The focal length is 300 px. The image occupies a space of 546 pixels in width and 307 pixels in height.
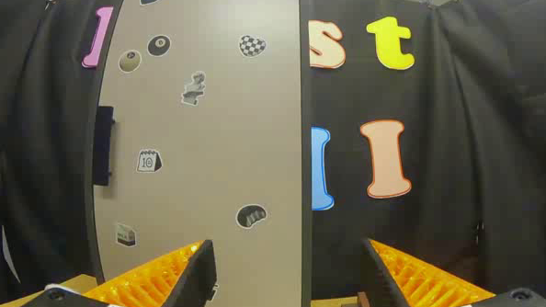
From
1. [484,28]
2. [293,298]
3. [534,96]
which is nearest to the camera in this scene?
[293,298]

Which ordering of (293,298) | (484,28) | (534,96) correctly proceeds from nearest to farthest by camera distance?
(293,298), (534,96), (484,28)

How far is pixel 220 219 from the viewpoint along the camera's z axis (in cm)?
45.1

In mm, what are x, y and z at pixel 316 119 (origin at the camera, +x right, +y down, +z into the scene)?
(150, -130, 999)

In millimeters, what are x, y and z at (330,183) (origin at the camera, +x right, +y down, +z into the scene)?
(194, 118, 984)

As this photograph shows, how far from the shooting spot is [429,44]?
1.012m

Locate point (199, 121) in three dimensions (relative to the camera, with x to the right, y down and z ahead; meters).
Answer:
(-0.117, -0.056, 0.458)

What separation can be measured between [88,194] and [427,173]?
3.331 ft

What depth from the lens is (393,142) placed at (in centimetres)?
98.5

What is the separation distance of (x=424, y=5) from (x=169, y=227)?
135.3cm

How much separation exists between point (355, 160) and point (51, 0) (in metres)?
1.619

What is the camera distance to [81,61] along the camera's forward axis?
93.4 cm

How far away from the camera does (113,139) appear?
45.1 centimetres

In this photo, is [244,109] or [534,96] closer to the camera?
[244,109]

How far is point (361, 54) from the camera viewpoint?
3.356 ft

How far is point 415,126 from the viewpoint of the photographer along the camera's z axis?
0.986 metres

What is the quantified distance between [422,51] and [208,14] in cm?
92.3

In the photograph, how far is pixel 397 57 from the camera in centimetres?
101.8

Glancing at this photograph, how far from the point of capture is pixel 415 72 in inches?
39.67

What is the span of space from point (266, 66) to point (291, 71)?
0.043 metres

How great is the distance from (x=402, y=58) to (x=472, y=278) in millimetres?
981

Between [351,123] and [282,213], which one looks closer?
[282,213]

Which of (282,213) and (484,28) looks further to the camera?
(484,28)
